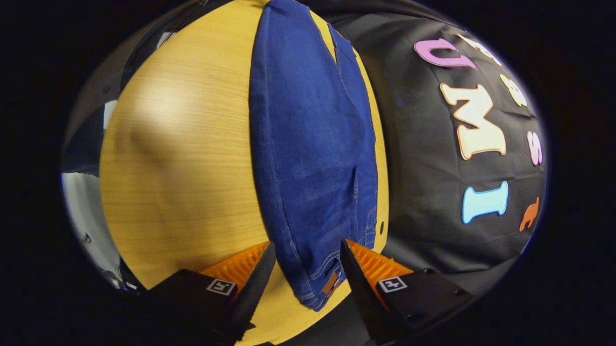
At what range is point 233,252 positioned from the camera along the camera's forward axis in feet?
0.33

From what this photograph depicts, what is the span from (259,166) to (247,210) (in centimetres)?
4.1

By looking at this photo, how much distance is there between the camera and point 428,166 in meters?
0.53

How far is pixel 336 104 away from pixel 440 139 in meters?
0.55

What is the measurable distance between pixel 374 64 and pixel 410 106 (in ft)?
1.09

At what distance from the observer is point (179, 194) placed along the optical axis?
7.5 cm

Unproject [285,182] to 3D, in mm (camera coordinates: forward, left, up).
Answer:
(146, 20, -9)

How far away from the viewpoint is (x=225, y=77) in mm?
97

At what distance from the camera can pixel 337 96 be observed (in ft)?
0.80

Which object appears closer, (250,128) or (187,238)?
(187,238)

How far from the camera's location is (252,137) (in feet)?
0.40

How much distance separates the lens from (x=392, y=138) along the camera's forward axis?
631mm

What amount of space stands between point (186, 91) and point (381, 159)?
1.936 ft

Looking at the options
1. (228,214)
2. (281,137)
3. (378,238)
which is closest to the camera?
(228,214)

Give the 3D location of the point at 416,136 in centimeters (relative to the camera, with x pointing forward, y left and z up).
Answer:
(55.3, -45.8, 17.6)

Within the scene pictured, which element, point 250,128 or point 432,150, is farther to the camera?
point 432,150

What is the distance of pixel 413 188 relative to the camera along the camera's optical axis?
576 millimetres

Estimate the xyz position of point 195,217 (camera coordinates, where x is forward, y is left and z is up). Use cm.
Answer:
(8.3, 7.2, -3.3)

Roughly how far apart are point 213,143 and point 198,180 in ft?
0.10

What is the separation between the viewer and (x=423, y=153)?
0.54 m

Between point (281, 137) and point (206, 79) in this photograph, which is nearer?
point (206, 79)

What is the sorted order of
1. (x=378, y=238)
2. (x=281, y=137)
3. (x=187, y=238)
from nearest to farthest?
(x=187, y=238) < (x=281, y=137) < (x=378, y=238)
